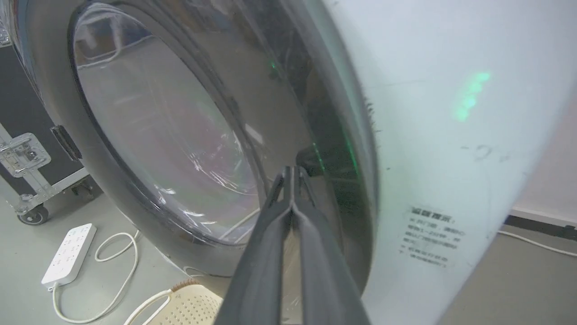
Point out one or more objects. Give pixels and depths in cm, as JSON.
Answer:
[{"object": "white cabinet", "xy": [428, 135], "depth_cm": 10.7}]

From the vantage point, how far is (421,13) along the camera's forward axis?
0.278 feet

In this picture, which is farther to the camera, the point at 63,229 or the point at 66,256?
the point at 63,229

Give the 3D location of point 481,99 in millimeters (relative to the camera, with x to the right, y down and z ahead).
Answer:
(81, -25, 89)

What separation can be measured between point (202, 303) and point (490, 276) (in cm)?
71.6

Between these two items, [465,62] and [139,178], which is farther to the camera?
[139,178]

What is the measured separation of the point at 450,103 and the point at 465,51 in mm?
21

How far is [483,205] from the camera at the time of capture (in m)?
0.110

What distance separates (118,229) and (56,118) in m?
0.705

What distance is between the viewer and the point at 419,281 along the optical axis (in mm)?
163

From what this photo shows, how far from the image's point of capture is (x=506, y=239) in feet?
1.984

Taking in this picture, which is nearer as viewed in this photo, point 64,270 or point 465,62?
point 465,62

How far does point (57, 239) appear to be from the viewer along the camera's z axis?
833mm

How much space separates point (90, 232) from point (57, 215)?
330 millimetres

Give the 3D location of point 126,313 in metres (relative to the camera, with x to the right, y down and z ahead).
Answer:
(-0.432, 0.411, 0.570)

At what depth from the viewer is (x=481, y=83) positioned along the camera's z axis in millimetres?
86

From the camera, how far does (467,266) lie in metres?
0.134

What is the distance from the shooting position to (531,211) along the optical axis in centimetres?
58.0
